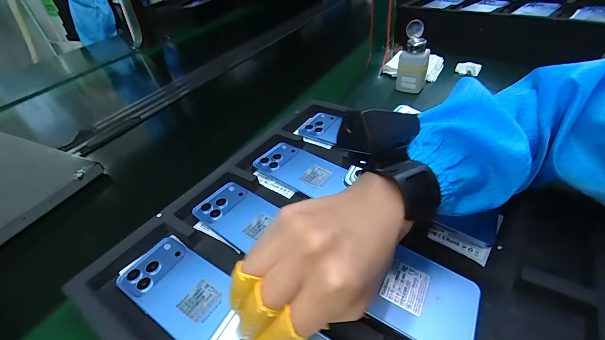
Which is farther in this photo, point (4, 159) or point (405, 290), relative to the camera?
point (4, 159)

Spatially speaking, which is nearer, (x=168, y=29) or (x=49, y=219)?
(x=49, y=219)

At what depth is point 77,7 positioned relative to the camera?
1237 millimetres

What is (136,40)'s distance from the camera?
3.514ft

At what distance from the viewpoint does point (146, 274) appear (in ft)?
1.14

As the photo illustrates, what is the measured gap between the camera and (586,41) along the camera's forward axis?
23.52 inches

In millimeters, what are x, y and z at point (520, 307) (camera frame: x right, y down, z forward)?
(188, 119, 263)

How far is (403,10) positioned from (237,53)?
522 millimetres

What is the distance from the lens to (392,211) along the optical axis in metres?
0.21

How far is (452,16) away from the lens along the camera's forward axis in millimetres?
717

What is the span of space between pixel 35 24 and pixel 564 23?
254.2 cm

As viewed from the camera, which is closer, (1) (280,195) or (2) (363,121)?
(2) (363,121)

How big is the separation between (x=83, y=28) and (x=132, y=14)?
41.2cm

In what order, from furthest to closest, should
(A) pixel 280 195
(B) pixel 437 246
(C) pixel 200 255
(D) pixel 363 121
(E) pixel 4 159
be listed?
(E) pixel 4 159 → (A) pixel 280 195 → (C) pixel 200 255 → (B) pixel 437 246 → (D) pixel 363 121

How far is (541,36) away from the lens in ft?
2.06

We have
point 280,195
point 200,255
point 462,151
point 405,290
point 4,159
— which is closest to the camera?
point 462,151

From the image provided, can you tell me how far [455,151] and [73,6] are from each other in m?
1.58

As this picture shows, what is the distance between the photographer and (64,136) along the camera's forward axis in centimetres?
213.5

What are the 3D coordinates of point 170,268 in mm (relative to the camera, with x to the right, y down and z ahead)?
(-153, 114, 354)

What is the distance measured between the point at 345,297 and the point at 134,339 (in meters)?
0.24

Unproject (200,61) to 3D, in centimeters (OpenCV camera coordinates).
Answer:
(-52.8, -56.4, 158.7)

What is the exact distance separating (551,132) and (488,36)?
1.758ft

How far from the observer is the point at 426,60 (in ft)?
1.98
